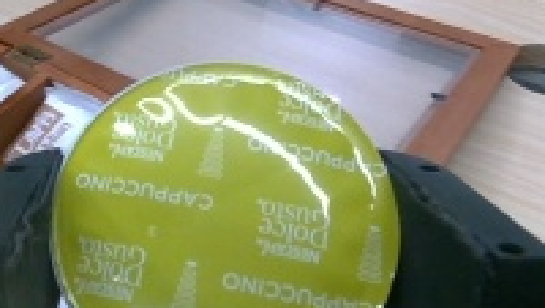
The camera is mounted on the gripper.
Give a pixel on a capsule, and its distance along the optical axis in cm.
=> 227,200, 8.6 cm
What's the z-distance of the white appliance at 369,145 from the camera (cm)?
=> not in frame
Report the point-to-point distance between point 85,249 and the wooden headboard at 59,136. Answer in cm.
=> not found
